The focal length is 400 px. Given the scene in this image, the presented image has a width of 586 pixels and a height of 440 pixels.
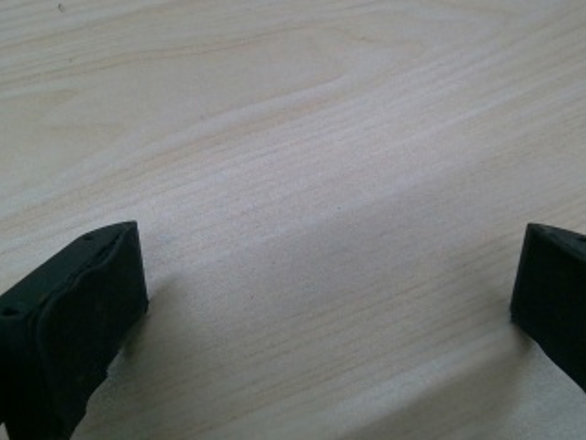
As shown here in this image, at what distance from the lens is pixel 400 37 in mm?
142

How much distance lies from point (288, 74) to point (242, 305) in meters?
0.080

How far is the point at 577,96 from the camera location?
0.129m

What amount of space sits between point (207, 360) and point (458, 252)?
70 millimetres

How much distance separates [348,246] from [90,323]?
6.3 cm

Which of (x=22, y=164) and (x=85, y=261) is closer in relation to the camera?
(x=85, y=261)

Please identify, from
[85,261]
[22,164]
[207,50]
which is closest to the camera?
[85,261]

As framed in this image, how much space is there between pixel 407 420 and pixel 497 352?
27 mm

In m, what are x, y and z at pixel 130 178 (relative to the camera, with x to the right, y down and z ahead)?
(-0.048, -0.012, 0.117)

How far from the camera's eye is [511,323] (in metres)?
0.097

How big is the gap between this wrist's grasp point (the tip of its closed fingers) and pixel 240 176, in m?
0.032

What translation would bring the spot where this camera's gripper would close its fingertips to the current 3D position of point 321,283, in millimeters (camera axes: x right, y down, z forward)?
(-2, 9, -11)

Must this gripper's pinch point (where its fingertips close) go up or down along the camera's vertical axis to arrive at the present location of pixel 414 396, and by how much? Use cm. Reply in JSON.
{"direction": "down", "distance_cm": 3.3}

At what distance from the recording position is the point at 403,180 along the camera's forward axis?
0.378ft

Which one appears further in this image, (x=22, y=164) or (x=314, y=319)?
(x=22, y=164)

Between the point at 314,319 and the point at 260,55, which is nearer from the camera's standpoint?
the point at 314,319

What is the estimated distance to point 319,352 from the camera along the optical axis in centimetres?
9.5

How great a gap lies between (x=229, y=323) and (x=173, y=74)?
8.8cm

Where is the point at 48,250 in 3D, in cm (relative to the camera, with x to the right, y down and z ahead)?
(-6.6, 0.8, 10.6)

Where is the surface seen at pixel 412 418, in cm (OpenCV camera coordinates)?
(2.7, 4.4, 8.8)

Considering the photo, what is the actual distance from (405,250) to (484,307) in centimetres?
2.4

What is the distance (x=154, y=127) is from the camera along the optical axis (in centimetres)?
12.5

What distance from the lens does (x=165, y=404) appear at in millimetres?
90

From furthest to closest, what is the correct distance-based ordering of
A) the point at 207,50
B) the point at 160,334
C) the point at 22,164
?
the point at 207,50 → the point at 22,164 → the point at 160,334

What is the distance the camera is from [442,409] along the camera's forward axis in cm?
8.9

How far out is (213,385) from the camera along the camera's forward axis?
0.091 m

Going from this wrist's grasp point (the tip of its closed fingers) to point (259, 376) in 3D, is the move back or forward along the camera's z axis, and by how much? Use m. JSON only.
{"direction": "back", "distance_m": 0.021}
